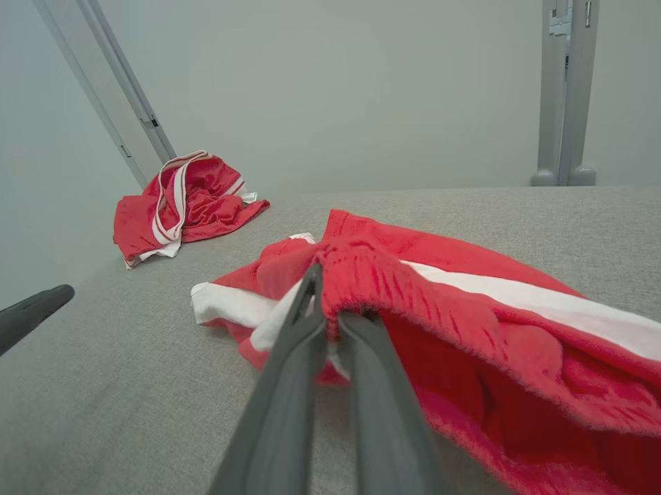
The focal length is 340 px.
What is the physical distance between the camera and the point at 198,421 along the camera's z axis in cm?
21.3

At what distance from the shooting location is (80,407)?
26.0 centimetres

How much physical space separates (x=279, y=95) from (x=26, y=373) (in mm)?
653

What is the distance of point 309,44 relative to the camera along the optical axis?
0.654 metres

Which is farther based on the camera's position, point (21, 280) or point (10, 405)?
point (21, 280)

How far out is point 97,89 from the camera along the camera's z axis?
0.815m

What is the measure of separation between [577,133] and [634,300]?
1.562 feet

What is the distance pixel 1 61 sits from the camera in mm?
642

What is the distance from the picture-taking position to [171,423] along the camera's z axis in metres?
0.220

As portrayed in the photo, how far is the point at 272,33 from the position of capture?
0.670 metres

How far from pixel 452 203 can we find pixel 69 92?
0.900m

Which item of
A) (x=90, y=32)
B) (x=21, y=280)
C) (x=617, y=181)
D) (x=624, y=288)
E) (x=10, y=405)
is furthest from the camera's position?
(x=90, y=32)

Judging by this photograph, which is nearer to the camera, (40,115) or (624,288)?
(624,288)

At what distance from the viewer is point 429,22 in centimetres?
55.5

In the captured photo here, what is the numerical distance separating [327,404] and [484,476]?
8.2 centimetres

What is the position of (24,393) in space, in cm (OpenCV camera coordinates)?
(-28.2, 13.5, 29.5)

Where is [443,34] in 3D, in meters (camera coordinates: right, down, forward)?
(0.186, -0.353, 0.557)

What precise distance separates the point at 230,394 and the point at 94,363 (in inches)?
6.52

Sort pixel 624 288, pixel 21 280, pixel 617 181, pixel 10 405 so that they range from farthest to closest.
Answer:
pixel 21 280, pixel 617 181, pixel 10 405, pixel 624 288

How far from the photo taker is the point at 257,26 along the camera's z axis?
67.3 centimetres

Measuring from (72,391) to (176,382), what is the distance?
11.3 cm

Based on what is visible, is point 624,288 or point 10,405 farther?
point 10,405

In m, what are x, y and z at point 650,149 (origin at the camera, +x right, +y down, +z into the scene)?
(0.500, -0.154, 0.526)
